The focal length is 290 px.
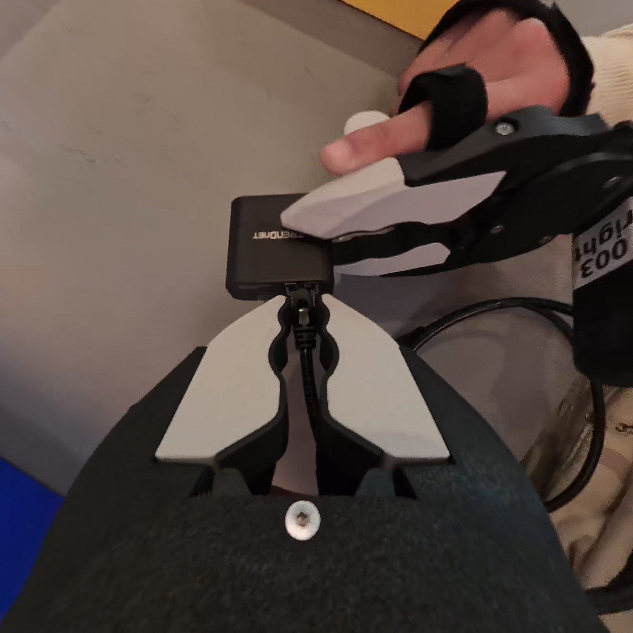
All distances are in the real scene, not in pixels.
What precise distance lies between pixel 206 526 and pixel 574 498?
31.7 cm

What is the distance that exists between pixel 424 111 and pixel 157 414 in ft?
0.473

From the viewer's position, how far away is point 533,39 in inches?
4.90

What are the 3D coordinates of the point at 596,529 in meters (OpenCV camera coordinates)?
(0.222, 0.169, 0.233)

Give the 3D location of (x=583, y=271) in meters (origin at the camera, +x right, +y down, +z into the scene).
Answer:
(0.130, -0.022, 0.145)

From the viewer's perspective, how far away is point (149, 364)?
0.205 meters

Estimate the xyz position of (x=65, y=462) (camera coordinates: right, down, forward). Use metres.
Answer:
(-0.179, 0.103, 0.195)

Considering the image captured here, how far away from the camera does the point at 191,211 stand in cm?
21.8

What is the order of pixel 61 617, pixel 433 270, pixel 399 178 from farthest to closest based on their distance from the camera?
pixel 433 270, pixel 399 178, pixel 61 617

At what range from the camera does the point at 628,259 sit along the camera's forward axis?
0.402ft

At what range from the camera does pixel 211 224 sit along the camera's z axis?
0.714ft

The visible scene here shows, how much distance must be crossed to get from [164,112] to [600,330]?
311 millimetres

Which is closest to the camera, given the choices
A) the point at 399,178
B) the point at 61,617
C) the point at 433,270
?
the point at 61,617

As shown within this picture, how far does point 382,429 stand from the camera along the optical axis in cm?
6.8

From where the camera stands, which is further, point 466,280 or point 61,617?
point 466,280

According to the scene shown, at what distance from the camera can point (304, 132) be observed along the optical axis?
228 millimetres

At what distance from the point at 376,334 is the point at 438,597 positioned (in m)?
0.069

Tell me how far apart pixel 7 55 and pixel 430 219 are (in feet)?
1.165

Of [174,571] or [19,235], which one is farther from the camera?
[19,235]

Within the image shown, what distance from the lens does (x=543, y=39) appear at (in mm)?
124

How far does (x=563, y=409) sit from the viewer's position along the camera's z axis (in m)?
0.235

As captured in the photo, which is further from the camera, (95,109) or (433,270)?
(95,109)

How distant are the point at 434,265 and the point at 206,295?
160 mm
